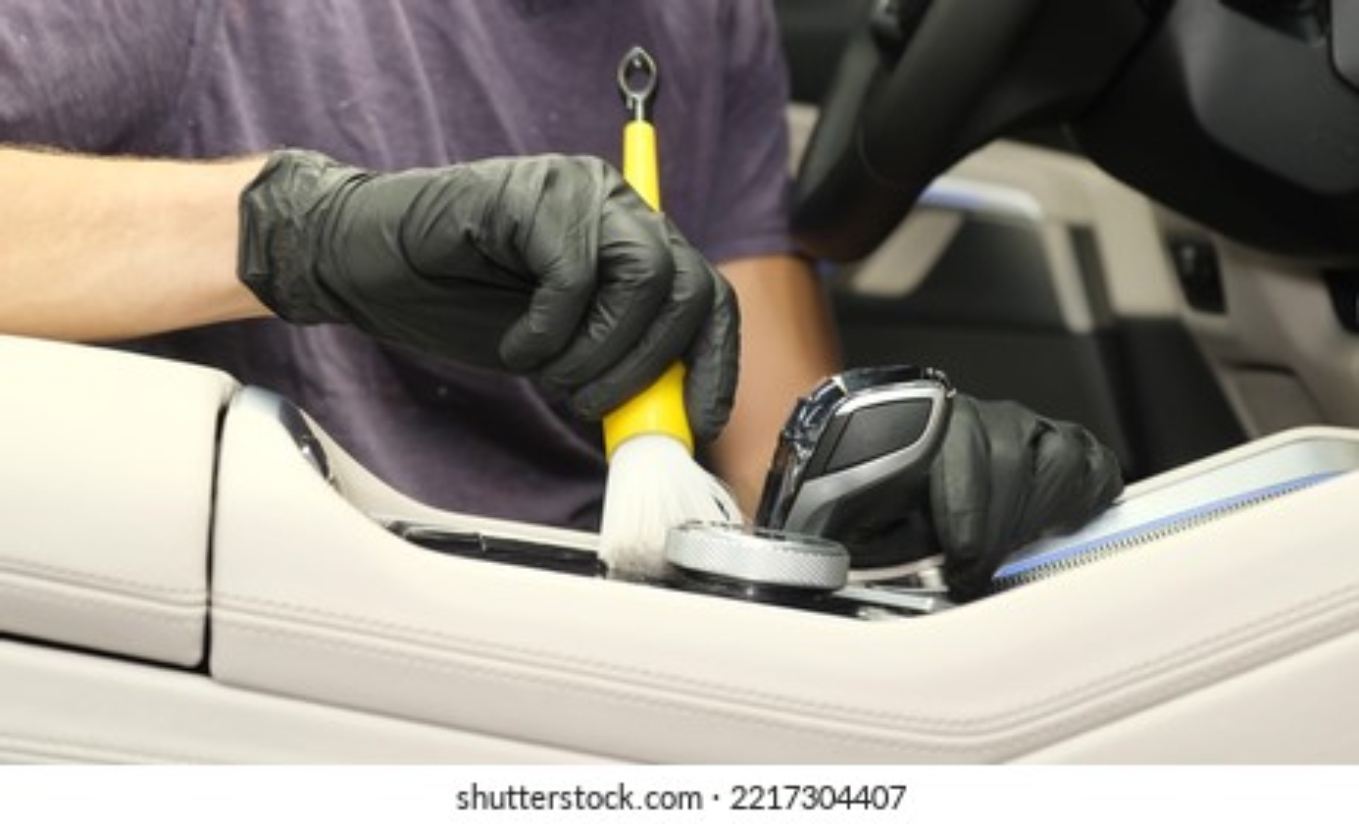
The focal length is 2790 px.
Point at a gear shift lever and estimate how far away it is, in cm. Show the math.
Pixel: (860, 463)
Edge pixels: (819, 537), (916, 369)
Size in pixels = √((916 − 819)² + (537 − 369)²) = 194 px
Actual size ≈ 7.4 cm
Distance = focal length × actual size ÷ size in pixels = 2790 × 7.4 ÷ 194 = 106.4 cm
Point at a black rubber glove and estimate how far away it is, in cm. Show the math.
Pixel: (498, 275)
Edge pixels: (245, 210), (733, 328)
Size in pixels = √((733 − 245)² + (328 − 210)²) = 502 px
Actual size ≈ 19.7 cm
Distance = focal length × actual size ÷ size in pixels = 2790 × 19.7 ÷ 502 = 109.5 cm
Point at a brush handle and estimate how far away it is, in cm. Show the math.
Pixel: (672, 384)
Edge pixels: (642, 122), (651, 434)
Size in pixels = √((651 − 642)² + (434 − 122)²) = 312 px
Actual size ≈ 12.4 cm
Distance = focal length × actual size ÷ size in pixels = 2790 × 12.4 ÷ 312 = 110.9 cm
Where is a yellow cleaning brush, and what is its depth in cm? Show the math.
Pixel: (660, 407)
Edge pixels: (636, 48), (660, 572)
Size in pixels = √((660 − 636)² + (572 − 48)²) = 525 px
Actual size ≈ 20.4 cm
Distance = focal length × actual size ÷ size in pixels = 2790 × 20.4 ÷ 525 = 108.4 cm
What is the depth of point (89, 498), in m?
0.960
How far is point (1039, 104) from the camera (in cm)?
129.6
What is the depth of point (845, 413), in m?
1.051
